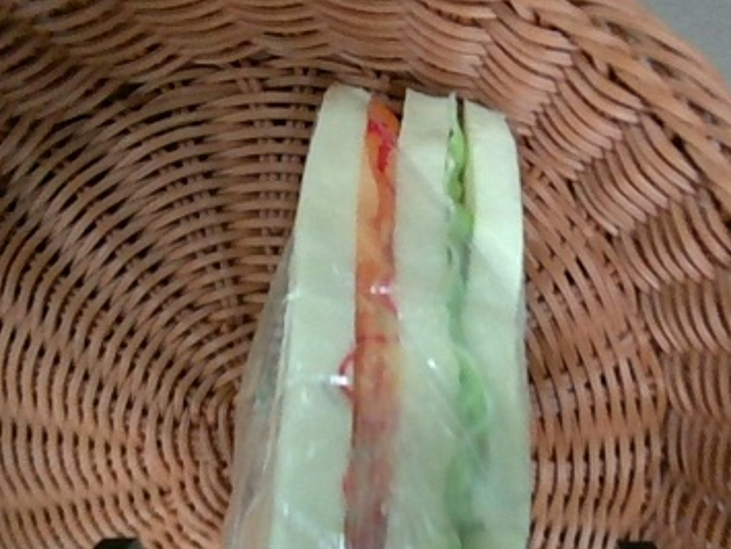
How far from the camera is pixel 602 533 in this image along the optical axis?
227mm

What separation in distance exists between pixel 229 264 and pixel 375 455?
0.345 feet

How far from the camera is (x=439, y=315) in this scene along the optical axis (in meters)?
0.157

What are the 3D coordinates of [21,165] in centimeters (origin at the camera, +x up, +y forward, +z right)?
(3.0, 23.0, -9.4)

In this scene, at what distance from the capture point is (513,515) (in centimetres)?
14.2

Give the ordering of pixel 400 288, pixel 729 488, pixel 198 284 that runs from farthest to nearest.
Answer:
1. pixel 198 284
2. pixel 729 488
3. pixel 400 288

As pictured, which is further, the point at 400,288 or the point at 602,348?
the point at 602,348

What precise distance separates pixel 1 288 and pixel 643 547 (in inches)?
7.51

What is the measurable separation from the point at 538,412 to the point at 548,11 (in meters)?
0.110

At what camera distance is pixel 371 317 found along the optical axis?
0.502 ft

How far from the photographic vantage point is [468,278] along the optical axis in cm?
16.6

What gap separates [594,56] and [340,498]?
4.17 inches

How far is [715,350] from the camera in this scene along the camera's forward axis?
196 mm

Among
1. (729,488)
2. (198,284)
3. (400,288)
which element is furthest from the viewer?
(198,284)

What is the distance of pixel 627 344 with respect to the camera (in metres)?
0.216

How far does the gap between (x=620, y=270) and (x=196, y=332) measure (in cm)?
12.1

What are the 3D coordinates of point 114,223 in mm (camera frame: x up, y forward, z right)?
(14, 231, -69)

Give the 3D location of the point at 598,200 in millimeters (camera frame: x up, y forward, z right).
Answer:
(19, 203, 61)

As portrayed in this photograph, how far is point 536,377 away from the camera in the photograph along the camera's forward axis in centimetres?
21.9

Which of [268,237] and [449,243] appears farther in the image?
[268,237]

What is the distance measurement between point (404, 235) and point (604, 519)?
0.117 m

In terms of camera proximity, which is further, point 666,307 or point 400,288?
point 666,307

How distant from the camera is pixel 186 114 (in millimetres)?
222
